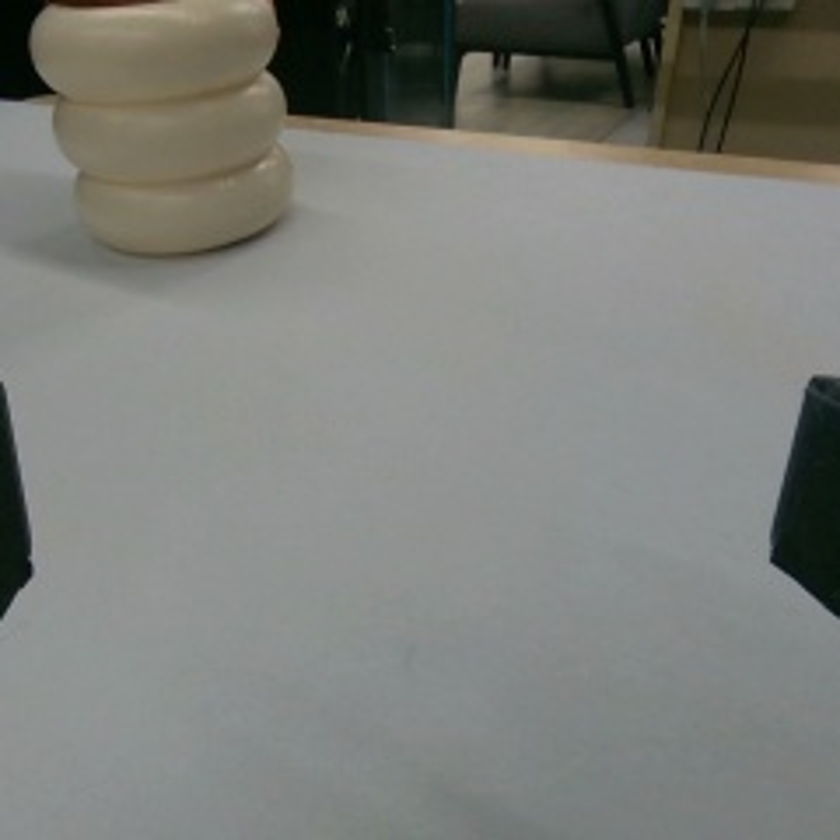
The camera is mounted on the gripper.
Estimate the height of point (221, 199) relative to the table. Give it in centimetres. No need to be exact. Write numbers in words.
Two centimetres

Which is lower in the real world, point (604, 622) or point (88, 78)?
Point (604, 622)

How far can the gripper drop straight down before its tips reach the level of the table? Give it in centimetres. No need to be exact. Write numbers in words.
Six centimetres

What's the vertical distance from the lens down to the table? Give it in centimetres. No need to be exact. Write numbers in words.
Thirteen centimetres

